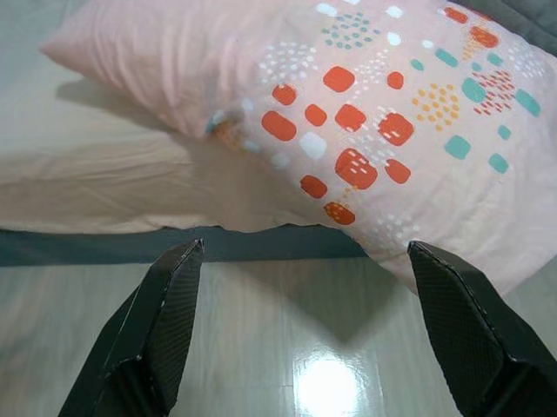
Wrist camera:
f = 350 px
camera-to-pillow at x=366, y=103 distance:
372 millimeters.
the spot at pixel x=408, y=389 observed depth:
724 millimeters.
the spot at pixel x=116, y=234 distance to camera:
705 millimeters.
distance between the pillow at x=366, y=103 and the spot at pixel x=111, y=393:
362 millimeters.
